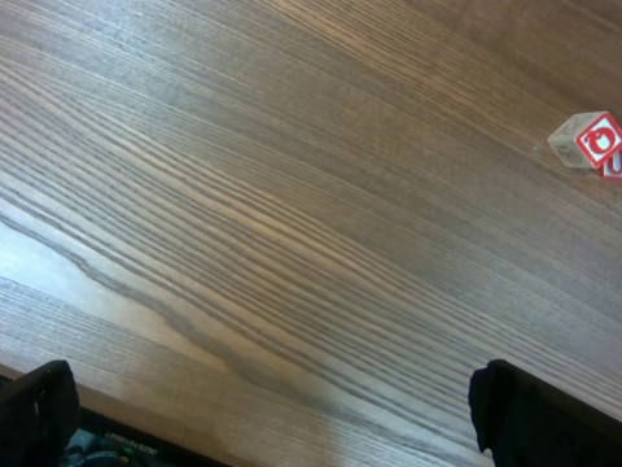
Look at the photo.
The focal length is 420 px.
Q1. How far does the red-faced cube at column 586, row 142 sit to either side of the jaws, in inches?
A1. Probably 8.6 in right.

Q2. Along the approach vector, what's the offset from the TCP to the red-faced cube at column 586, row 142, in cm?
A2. Still 22.6 cm.

